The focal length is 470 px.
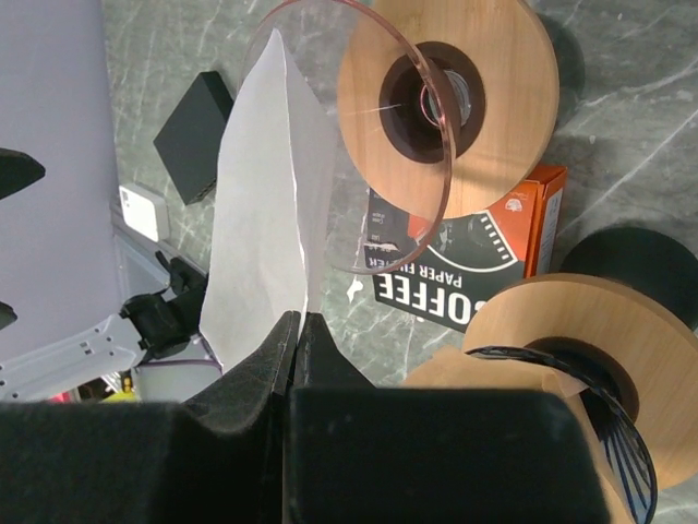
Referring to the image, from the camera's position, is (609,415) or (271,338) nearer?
(271,338)

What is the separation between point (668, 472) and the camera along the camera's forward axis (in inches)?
9.17

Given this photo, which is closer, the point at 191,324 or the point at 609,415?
the point at 609,415

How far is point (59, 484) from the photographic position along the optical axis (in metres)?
0.029

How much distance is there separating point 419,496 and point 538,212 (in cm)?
31.5

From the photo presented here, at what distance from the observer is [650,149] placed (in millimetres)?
315

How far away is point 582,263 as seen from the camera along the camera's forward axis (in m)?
0.345

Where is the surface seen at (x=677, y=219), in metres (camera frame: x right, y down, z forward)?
(0.215, -0.028, 0.319)

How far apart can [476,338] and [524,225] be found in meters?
0.096

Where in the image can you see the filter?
(273, 229)

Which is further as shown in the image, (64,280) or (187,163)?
(64,280)

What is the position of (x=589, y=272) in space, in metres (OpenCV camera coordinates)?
(0.167, 0.007, 0.337)

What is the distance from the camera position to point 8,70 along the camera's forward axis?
60.8cm

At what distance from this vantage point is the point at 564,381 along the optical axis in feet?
0.586

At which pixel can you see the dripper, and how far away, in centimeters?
[446, 97], 23.2 centimeters

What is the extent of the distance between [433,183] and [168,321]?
0.485 metres

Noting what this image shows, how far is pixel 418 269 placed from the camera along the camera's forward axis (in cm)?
39.3

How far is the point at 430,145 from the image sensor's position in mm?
258

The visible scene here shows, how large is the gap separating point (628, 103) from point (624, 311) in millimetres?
165
